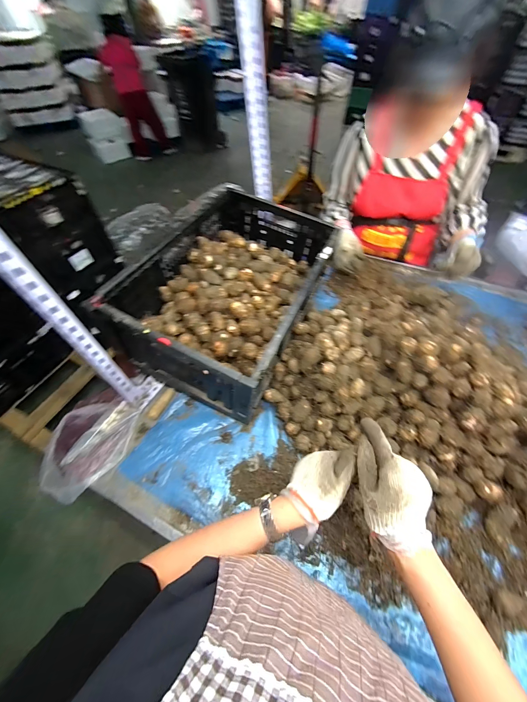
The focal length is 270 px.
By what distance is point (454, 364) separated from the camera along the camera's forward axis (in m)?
0.567

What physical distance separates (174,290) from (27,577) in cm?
166.2

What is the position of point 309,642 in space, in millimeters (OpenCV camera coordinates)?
(40, 252, 229)

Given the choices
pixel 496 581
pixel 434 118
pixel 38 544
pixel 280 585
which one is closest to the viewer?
pixel 280 585

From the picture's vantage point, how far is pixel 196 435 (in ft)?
2.146

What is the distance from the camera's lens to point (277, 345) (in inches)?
21.28

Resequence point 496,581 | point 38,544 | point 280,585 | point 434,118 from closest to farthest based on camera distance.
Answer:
point 280,585, point 496,581, point 434,118, point 38,544

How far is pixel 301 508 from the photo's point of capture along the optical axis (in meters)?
0.356

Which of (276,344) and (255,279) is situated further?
(255,279)

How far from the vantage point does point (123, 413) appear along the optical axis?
0.692 metres

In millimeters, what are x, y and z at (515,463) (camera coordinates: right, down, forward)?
(490, 219, 515)

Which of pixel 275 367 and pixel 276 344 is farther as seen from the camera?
pixel 275 367

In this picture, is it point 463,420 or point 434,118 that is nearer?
point 463,420

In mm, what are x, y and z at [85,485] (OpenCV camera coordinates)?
(-386, 293, 576)

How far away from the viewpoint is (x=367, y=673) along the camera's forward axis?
0.747 feet

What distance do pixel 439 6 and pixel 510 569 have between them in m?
1.107

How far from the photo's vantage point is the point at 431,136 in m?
0.713

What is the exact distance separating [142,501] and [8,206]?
1.235 m

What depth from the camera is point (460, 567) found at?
1.570 ft

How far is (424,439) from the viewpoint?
0.539 m

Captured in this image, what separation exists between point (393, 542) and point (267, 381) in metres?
0.426

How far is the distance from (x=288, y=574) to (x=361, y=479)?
14.3 cm

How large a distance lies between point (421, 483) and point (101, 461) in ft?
2.102
